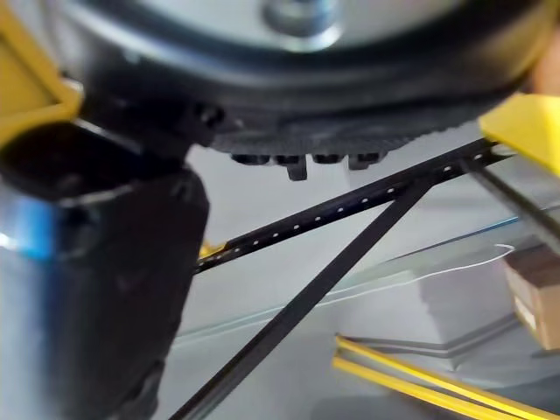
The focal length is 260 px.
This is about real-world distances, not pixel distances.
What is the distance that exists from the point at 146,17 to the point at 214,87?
13 mm

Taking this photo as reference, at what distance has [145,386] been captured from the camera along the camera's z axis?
0.063 metres

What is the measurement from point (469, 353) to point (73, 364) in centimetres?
114.7

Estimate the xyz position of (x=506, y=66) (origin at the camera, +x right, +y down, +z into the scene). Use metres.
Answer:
(0.047, -0.031, 0.055)

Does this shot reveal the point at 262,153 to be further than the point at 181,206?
Yes

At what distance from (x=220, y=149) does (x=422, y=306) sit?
998 millimetres

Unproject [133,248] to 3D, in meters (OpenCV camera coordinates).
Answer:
(-0.023, 0.005, 0.041)

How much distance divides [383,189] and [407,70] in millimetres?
505

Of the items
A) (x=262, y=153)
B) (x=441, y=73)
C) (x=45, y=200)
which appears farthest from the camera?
(x=262, y=153)

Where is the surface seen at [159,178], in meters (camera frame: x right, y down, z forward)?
(-0.019, -0.006, 0.041)

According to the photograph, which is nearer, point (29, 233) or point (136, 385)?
point (29, 233)

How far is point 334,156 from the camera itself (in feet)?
0.275

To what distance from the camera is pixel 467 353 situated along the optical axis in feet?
2.895

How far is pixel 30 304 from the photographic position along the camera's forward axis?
1.33 inches

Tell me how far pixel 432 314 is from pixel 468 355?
0.185 m

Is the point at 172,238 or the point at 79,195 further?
the point at 172,238

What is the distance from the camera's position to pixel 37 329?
1.36 inches

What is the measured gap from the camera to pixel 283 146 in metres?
0.065

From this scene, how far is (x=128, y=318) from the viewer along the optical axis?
0.163 ft

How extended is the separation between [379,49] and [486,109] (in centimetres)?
3.4

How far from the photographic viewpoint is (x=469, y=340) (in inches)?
34.43

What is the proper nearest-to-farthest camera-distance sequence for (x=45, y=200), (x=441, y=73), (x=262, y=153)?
(x=45, y=200) < (x=441, y=73) < (x=262, y=153)

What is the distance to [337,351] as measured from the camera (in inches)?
37.66
